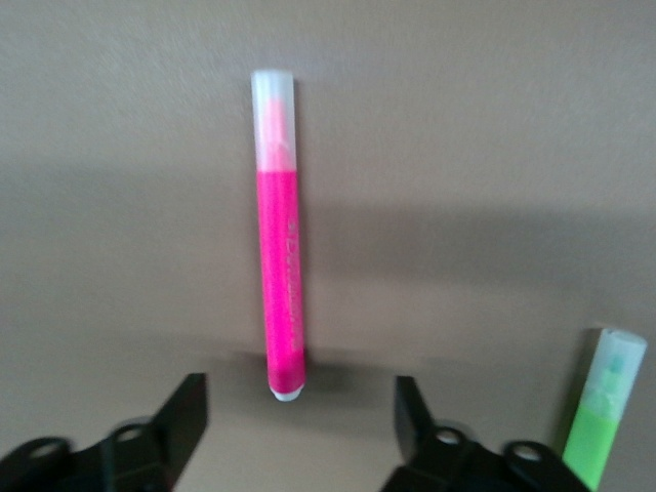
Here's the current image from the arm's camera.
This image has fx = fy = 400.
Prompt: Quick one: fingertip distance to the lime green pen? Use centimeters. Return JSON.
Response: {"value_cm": 12.8}

